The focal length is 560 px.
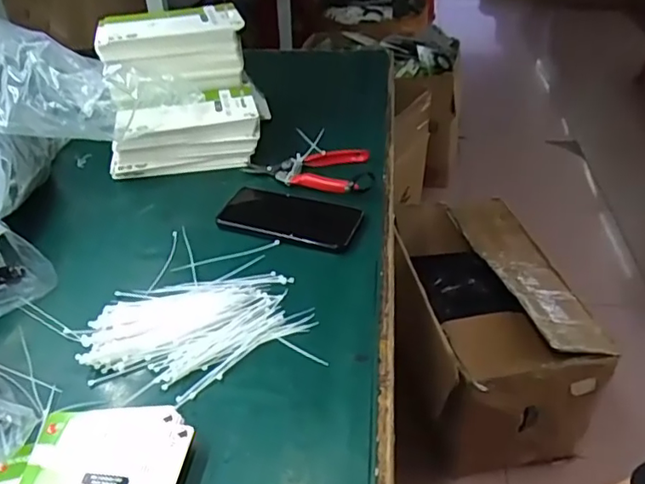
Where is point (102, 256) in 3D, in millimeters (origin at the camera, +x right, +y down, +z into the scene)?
(-243, 15, 622)

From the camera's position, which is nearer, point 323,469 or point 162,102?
point 323,469

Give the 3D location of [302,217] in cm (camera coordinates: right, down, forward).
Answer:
(-2.2, -2.7, 61.9)

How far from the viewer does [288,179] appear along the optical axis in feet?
2.293

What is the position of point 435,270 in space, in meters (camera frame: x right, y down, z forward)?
(0.290, 0.073, 1.453)

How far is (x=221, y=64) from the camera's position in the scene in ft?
2.468

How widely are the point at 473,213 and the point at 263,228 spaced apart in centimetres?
90.2

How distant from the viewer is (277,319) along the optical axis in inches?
20.53

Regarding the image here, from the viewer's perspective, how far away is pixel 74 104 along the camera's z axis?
0.570 m

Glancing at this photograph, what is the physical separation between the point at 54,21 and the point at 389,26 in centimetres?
107.2

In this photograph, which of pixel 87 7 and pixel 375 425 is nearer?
pixel 375 425

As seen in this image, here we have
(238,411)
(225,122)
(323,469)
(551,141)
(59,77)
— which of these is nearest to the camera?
(323,469)

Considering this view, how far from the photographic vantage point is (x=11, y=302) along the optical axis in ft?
1.775

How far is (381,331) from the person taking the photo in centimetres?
51.1

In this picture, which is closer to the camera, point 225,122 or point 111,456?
point 111,456

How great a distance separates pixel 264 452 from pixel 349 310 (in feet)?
0.523

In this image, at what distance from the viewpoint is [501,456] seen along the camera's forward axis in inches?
45.82

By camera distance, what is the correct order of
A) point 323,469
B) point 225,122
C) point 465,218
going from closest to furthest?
point 323,469 → point 225,122 → point 465,218

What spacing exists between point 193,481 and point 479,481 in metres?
0.952

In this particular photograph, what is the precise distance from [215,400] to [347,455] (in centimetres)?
11.9

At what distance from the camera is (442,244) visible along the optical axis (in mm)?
1448

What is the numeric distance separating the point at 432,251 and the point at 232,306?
3.248 ft

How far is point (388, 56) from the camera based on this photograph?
3.384 ft
